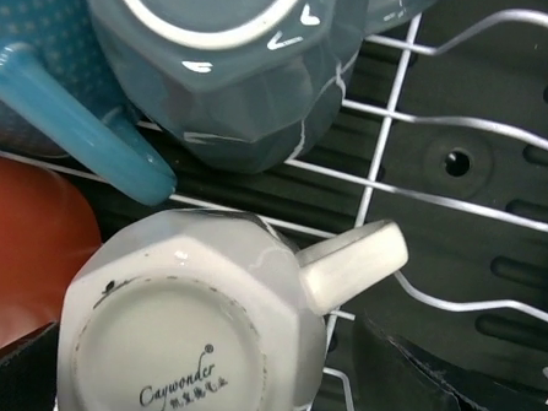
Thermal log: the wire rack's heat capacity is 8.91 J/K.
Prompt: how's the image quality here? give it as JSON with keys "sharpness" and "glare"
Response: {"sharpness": "slightly soft", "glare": "small highlights on the glossy surfaces"}

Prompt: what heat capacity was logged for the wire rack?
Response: 8.91 J/K

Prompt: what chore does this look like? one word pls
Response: Dishwashing

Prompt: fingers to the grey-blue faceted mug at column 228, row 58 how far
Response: 84 mm

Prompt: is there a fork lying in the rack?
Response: No, there's no fork visible in the rack.

